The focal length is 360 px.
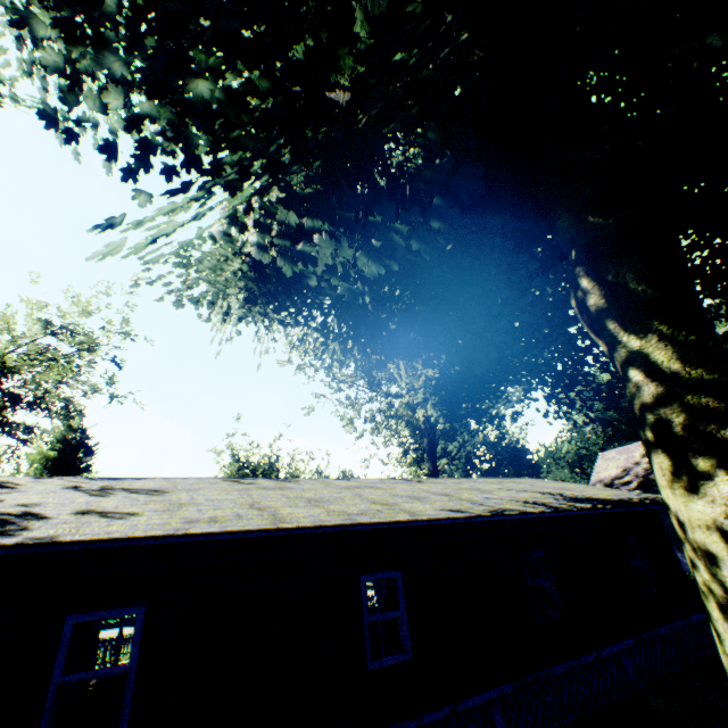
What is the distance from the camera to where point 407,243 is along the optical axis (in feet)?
26.2

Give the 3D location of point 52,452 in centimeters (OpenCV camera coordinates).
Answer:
(-2109, 598, 2467)

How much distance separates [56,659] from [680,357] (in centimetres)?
971

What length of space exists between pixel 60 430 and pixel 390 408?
26463 mm

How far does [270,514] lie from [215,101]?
665 cm

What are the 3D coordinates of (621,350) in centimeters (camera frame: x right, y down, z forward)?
(388, -20, 548)

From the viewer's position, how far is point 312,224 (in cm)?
857

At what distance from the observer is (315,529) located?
6.59 metres

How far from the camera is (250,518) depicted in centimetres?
674

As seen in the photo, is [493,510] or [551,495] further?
[551,495]

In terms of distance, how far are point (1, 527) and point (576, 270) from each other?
972 cm

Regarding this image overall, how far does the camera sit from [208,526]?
6012 mm

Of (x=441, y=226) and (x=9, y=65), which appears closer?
(x=441, y=226)

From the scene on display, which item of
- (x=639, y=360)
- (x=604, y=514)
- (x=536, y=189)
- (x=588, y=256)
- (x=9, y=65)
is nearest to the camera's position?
(x=639, y=360)

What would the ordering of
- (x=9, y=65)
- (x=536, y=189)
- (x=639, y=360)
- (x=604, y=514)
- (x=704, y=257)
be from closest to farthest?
(x=639, y=360) → (x=536, y=189) → (x=9, y=65) → (x=604, y=514) → (x=704, y=257)

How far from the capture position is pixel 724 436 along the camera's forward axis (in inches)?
169

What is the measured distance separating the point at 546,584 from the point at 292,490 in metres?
7.48

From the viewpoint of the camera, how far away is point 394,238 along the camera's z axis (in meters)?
6.61

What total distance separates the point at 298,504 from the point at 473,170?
7469 mm

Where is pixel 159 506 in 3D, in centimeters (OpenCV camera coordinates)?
(-406, 284, 724)

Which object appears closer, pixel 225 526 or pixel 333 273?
pixel 225 526

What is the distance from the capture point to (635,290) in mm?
5414

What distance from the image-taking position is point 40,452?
24.8 meters
